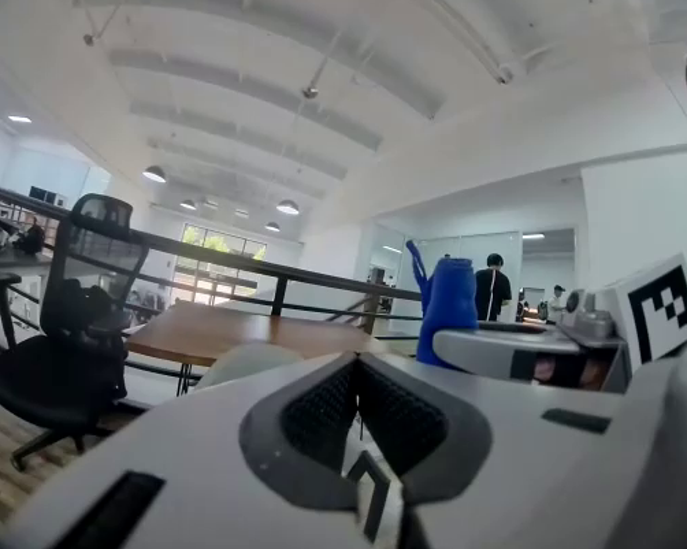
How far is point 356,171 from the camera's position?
14.084 ft

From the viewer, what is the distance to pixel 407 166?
2802 mm

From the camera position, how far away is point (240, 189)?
18.617 ft

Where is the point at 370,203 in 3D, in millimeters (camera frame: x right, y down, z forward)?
(474, -1269, 3538)

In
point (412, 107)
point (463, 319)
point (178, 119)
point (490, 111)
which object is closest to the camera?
point (463, 319)

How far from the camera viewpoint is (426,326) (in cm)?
15.4

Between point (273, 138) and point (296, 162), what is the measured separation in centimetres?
75.7

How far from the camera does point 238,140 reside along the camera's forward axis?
12.021 ft

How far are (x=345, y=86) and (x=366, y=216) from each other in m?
2.133

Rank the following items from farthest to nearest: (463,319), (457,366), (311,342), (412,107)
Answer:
(412,107) → (311,342) → (463,319) → (457,366)

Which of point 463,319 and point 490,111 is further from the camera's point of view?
point 490,111

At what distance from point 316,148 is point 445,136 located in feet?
9.042

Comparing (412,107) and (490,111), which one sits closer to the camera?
(490,111)

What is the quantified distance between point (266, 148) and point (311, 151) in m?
1.013

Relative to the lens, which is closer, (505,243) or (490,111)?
(490,111)

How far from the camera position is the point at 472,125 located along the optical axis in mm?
1813

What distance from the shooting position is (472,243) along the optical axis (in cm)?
366.5

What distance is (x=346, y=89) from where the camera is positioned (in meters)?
2.374

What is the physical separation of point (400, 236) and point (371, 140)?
2.287m

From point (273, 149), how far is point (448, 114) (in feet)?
11.784

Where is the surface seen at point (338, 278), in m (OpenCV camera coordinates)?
(-0.032, 0.028, 1.370)

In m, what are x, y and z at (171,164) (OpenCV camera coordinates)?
(-4.925, -2.979, 4.467)

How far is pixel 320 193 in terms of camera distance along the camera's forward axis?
18.708ft
